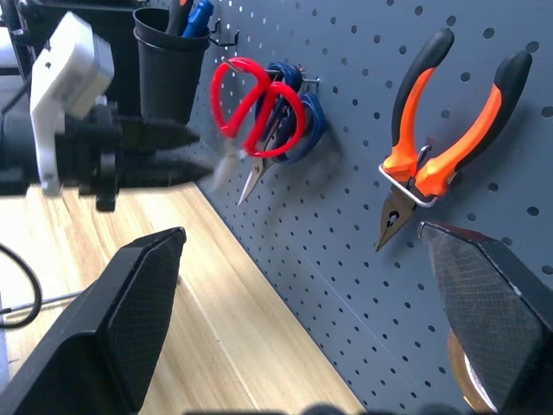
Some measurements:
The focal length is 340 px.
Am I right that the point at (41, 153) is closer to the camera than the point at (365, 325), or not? Yes.
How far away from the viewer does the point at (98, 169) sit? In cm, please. 23.3
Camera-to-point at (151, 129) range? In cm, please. 26.4
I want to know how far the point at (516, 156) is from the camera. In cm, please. 18.6
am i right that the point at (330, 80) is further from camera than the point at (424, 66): Yes.
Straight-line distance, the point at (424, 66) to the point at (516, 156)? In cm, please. 7.4
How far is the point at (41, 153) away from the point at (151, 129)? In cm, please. 8.1
